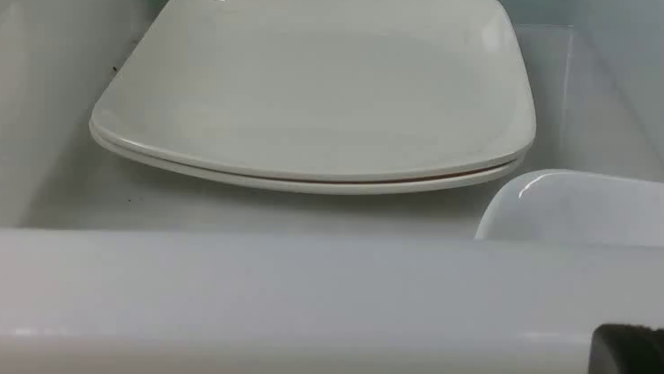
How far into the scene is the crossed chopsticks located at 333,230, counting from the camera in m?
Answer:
can't see any crossed chopsticks
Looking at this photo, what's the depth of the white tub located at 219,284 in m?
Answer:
around 0.153m
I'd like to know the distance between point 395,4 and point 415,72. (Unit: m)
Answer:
around 0.084m
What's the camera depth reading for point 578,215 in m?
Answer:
around 0.334m
